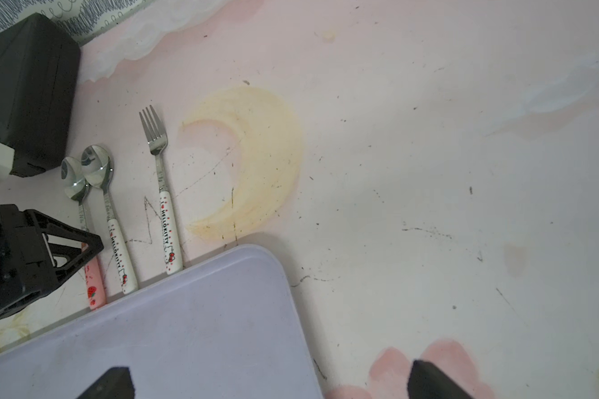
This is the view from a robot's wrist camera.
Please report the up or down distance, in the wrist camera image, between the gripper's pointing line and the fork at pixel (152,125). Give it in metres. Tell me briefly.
Around 0.013 m up, I think.
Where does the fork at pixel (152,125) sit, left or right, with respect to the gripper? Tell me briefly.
From what I can see, left.
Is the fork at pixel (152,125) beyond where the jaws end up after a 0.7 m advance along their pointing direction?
no
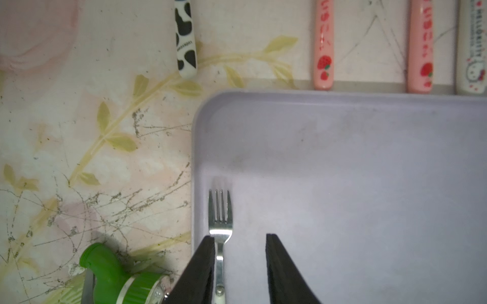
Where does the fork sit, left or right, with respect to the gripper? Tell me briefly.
From what I can see, left.
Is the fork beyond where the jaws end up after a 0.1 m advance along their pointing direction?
no
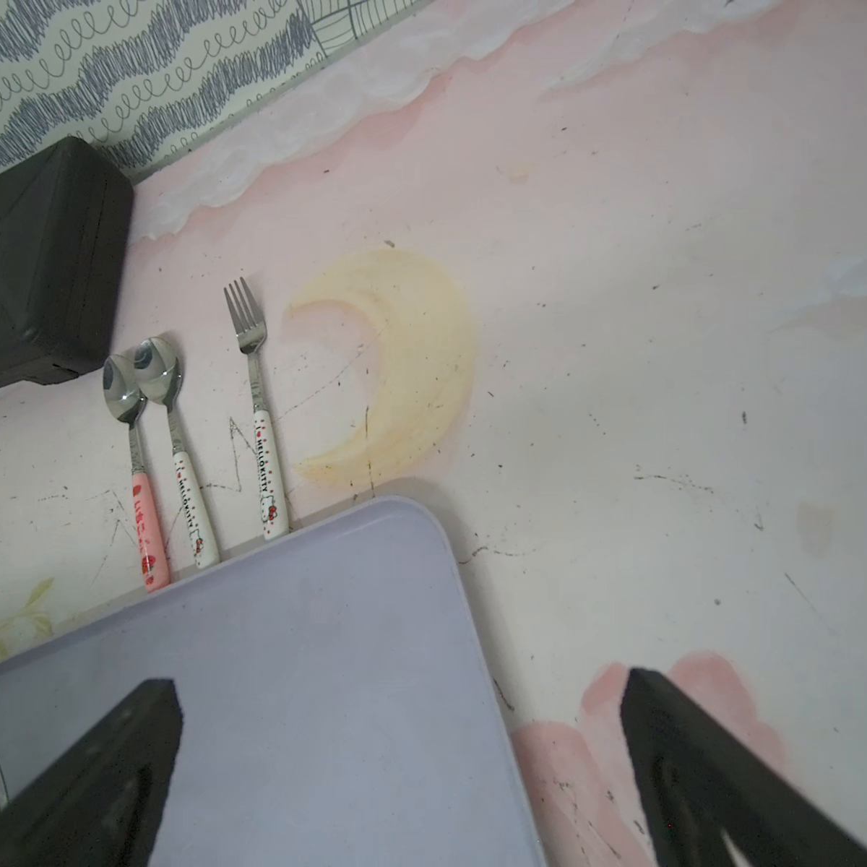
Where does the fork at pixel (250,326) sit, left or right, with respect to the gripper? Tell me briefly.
From what I can see, left.
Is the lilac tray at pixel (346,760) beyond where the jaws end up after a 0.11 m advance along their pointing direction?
no
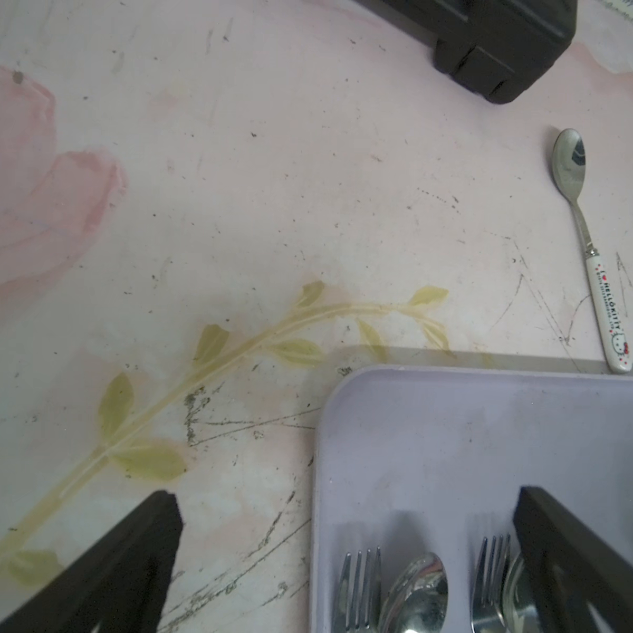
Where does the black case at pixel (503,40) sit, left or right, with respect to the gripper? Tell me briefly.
From what I can see, right.
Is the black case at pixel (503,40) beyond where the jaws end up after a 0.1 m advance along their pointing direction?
yes
